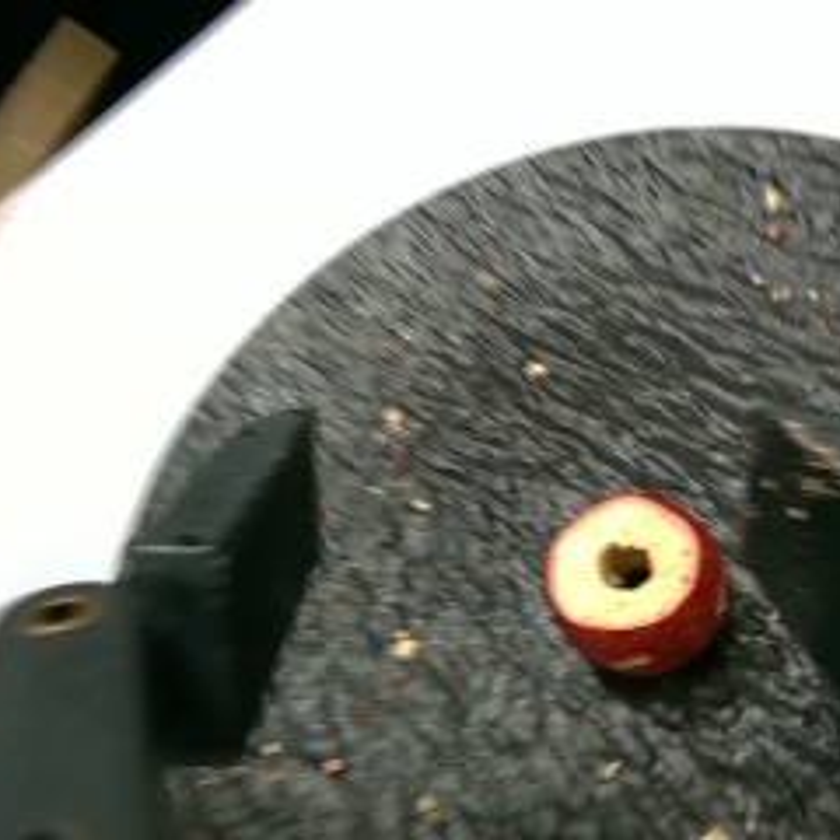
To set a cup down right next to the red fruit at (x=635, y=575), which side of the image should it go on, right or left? right
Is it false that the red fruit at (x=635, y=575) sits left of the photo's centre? yes
